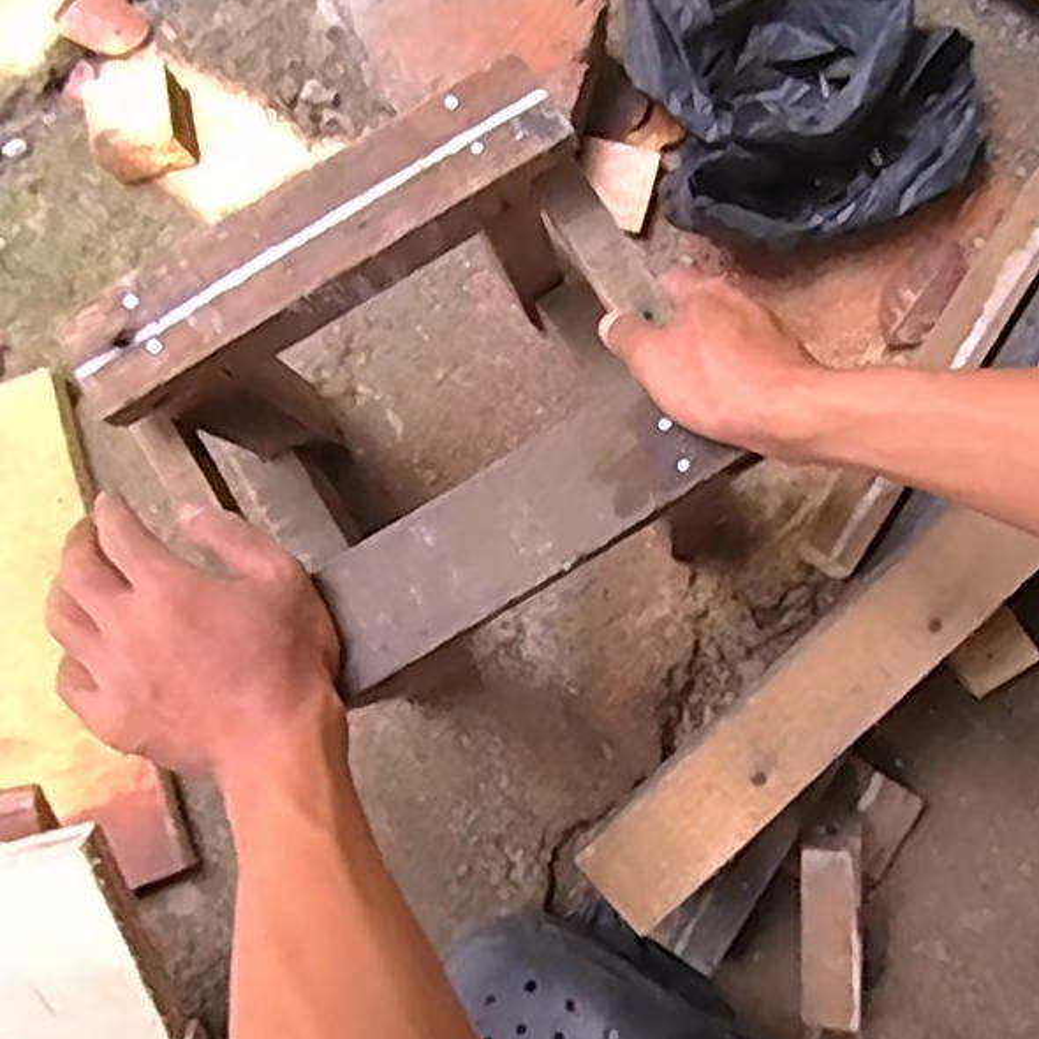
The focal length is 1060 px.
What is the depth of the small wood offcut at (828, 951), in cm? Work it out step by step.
Edges: (832, 850), (832, 1034)
Real span ≈ 11.3 cm
Apparent span = 1034 - 850 = 184 px
Depth = focal length * real span / apparent span = 1060 * 11.3 / 184 = 65.1 cm
